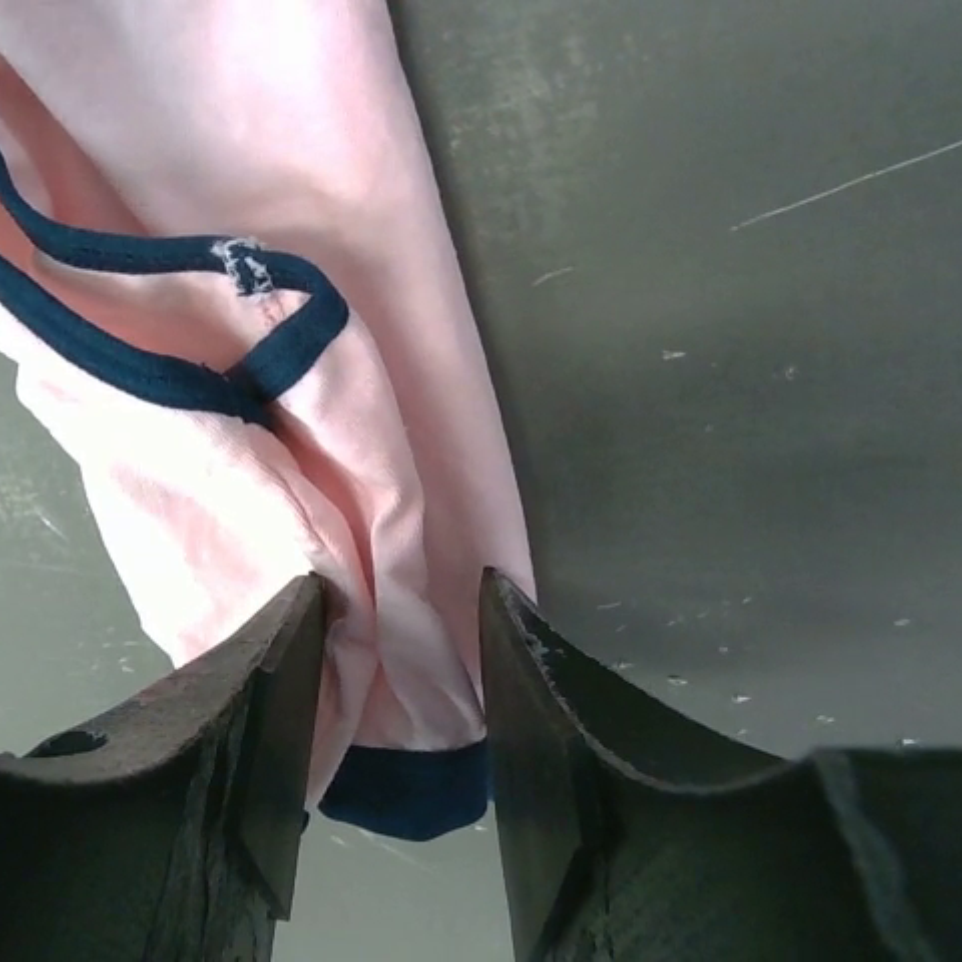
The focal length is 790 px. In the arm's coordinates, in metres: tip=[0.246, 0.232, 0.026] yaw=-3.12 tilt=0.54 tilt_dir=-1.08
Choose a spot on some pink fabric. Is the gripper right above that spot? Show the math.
Pink fabric: pixel (157, 119)
Where the gripper would land: (403, 594)
Gap right in the image: about -0.044 m
Gap up in the image: about 0.082 m
Image right, in the arm's axes = (cos(yaw), sin(yaw)) = (cos(-3.12), sin(-3.12)) = (-1.000, -0.022)
Image up, in the arm's axes = (-sin(yaw), cos(yaw)) = (0.022, -1.000)
Move = gap right * image right + gap up * image up = -0.044 * (-1.000, -0.022) + 0.082 * (0.022, -1.000) = (0.046, -0.081) m
Goal = tip + move = (0.246, 0.232) + (0.046, -0.081) = (0.292, 0.151) m
Distance to move = sqrt(0.046^2 + (-0.081)^2) = 0.093 m
Lined up (within 0.02 m)? 0.093 >= 0.02, so no
